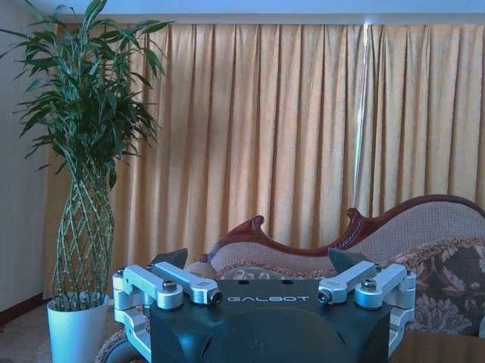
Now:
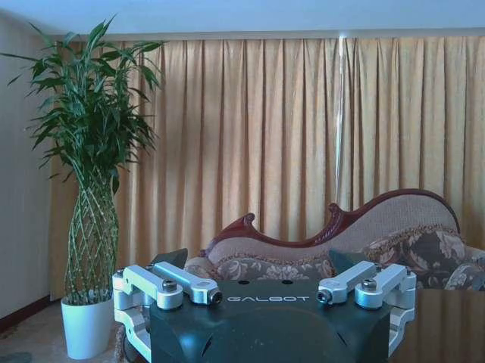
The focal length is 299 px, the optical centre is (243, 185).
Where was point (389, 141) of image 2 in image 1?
[415, 140]
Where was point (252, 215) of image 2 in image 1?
[261, 217]
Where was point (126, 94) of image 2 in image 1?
[127, 79]
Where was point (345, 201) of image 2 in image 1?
[364, 206]
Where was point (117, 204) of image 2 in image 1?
[114, 200]
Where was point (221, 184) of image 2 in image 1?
[228, 182]
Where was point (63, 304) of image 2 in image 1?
[49, 309]
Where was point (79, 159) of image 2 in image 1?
[72, 149]
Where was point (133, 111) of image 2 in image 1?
[133, 98]
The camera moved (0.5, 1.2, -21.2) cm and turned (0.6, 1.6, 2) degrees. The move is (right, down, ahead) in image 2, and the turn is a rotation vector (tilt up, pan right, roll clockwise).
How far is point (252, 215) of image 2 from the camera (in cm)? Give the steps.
Same point in image 1: (261, 217)
Lens distortion: small
Without the rotation = (261, 217) rotated by (-0.6, -1.6, -2) degrees = (254, 220)
Shift in y = 220 − 215 = 5 px, too small to triangulate
Depth by eye ≈ 205.1 cm
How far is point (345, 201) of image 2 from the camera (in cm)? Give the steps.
Same point in image 1: (364, 206)
Lens distortion: small
Without the rotation = (364, 206) rotated by (-0.6, -1.6, -2) degrees = (355, 205)
Shift in x = 355 − 345 = 10 px
Pixels from centre = 355 − 243 = 112 px
Depth = (focal length × move right − pixels from centre × move ahead) / shift = (299 × 0.5 − 112 × (-21.2)) / 10 = (149.5 − (-2374.4)) / 10 = 2523.9 / 10 = 252.4 cm
